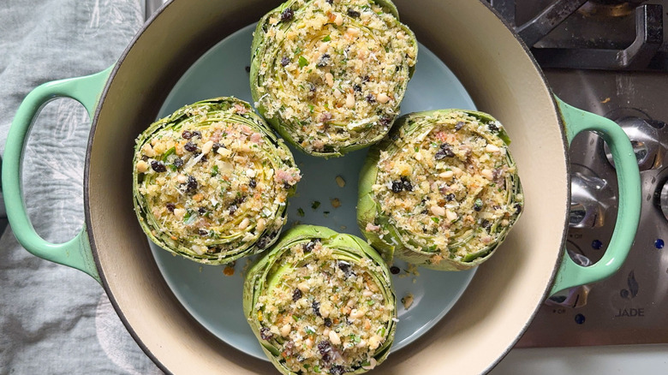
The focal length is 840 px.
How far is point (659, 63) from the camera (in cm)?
62.6
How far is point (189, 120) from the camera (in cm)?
52.0
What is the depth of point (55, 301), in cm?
58.8
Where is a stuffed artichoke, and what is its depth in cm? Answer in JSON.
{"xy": [211, 181], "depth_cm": 50.4}
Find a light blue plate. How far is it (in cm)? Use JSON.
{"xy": [313, 187], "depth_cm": 57.7}
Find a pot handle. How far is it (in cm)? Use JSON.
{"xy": [625, 199], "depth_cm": 53.1}
